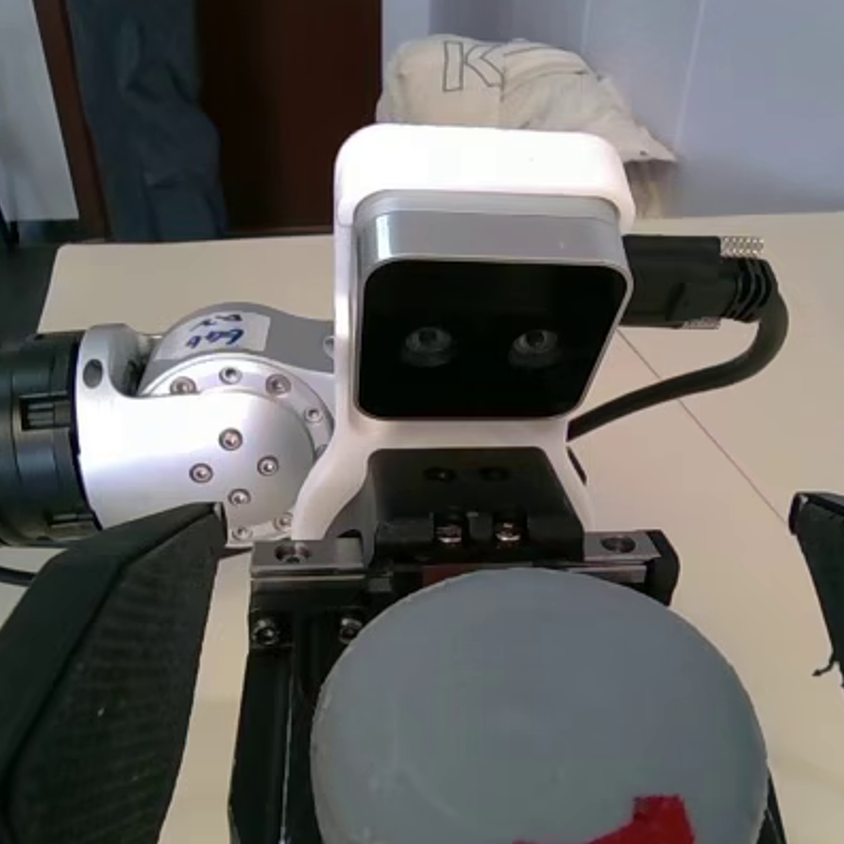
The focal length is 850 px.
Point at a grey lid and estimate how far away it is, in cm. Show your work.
Pixel: (507, 709)
Endpoints: (313, 766), (764, 766)
Span in the image = 764 - 313 = 451 px
Physical span ~ 4.0 cm
Depth = focal length * physical span / span in the image = 850 * 4.0 / 451 = 7.5 cm
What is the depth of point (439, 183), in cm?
12.1
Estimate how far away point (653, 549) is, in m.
0.14
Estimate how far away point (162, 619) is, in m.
0.08
